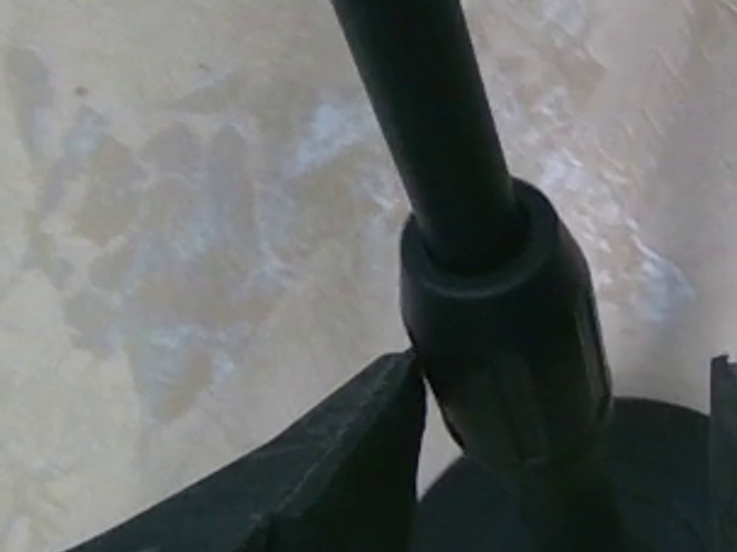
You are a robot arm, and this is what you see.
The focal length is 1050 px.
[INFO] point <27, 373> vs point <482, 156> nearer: point <482, 156>
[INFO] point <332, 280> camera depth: 294 mm
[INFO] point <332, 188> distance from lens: 296 mm
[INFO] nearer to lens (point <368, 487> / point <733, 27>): point <368, 487>
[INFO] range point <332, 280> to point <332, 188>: 25 mm
